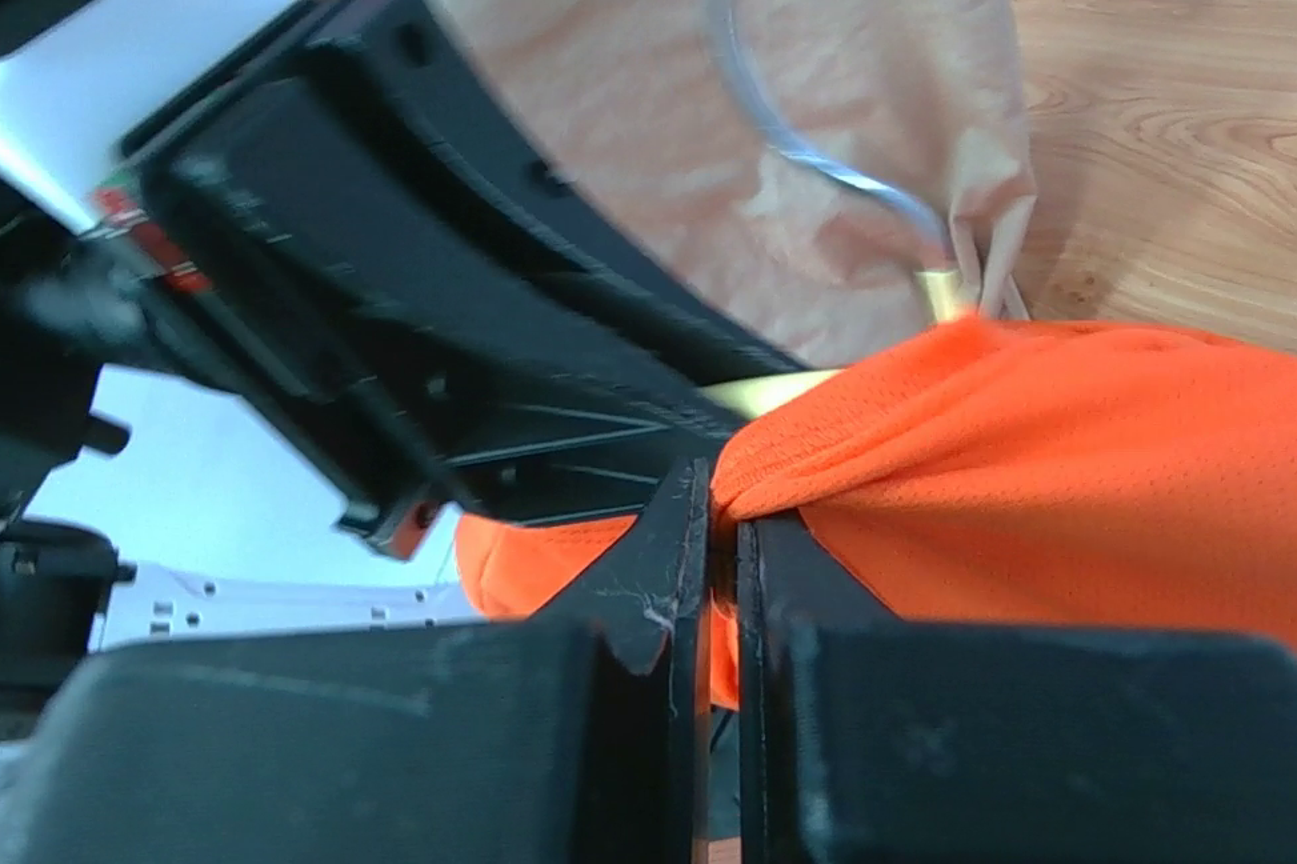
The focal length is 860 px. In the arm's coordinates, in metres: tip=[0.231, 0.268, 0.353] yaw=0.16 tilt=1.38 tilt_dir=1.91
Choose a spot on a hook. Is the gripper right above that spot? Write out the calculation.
Hook: pixel (773, 135)
Spot straight below the gripper: (1259, 653)
Offset right in the image ≈ -0.100 m
Offset up in the image ≈ 0.218 m
Image right, in the arm's axes = (cos(yaw), sin(yaw)) = (cos(0.16), sin(0.16)) = (0.987, 0.159)
Image up, in the arm's axes = (-sin(yaw), cos(yaw)) = (-0.159, 0.987)
Move = offset right × image right + offset up × image up = -0.100 × (0.987, 0.159) + 0.218 × (-0.159, 0.987) = (-0.133, 0.199) m
New position = tip + move = (0.231, 0.268) + (-0.133, 0.199) = (0.098, 0.467) m
Distance to move = √((-0.133)² + 0.199²) = 0.239 m
Lined up (within 0.02 m)? 0.239 ≥ 0.02, so no
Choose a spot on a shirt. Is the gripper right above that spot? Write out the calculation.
Shirt: pixel (1175, 484)
Spot straight below the gripper: (1259, 653)
Offset right in the image ≈ 0.066 m, ignoring height (the point only appears left of the landing spot because of the viewpoint)
Offset up in the image ≈ -0.012 m, ignoring height (the point only appears above the landing spot because of the viewpoint)
Image right, in the arm's axes = (cos(yaw), sin(yaw)) = (cos(0.16), sin(0.16)) = (0.987, 0.159)
Image up, in the arm's axes = (-sin(yaw), cos(yaw)) = (-0.159, 0.987)
Move = offset right × image right + offset up × image up = 0.066 × (0.987, 0.159) + (-0.012) × (-0.159, 0.987) = (0.067, -0.001) m
New position = tip + move = (0.231, 0.268) + (0.067, -0.001) = (0.298, 0.267) m
Distance to move = √(0.067² + (-0.001)²) = 0.067 m
Lined up (within 0.02 m)? 0.067 ≥ 0.02, so no
